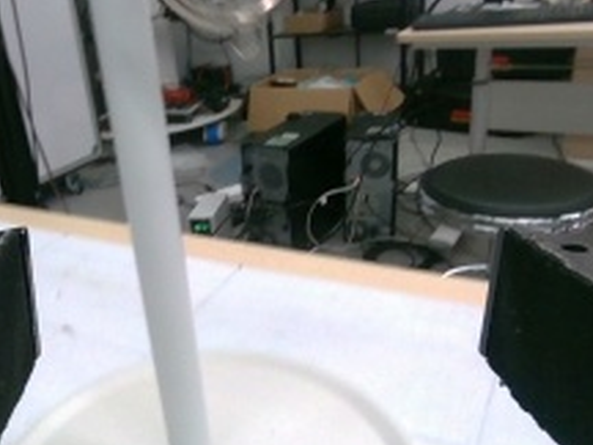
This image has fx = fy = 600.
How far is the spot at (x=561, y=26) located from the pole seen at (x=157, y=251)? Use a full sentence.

Between the spot at (x=561, y=26) and the pole seen at (x=157, y=251), the distance is 1.38 m.

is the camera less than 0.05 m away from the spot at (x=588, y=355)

No.

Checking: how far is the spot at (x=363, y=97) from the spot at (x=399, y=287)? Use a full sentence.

The spot at (x=399, y=287) lies at a distance from the spot at (x=363, y=97) of about 1.96 m.

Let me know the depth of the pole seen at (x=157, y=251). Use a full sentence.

Relative to the camera, the pole seen at (x=157, y=251) sits at a depth of 0.22 m.

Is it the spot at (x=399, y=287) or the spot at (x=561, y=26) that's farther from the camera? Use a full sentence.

In terms of distance to the camera, between the spot at (x=399, y=287) and the spot at (x=561, y=26) the larger belongs to the spot at (x=561, y=26).

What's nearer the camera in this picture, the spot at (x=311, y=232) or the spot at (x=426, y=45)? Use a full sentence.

In this photo, of the spot at (x=311, y=232) and the spot at (x=426, y=45), the one closer to the camera is the spot at (x=426, y=45).

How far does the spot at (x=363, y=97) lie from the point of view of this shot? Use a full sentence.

In this image, the depth of the spot at (x=363, y=97) is roughly 2.36 m.

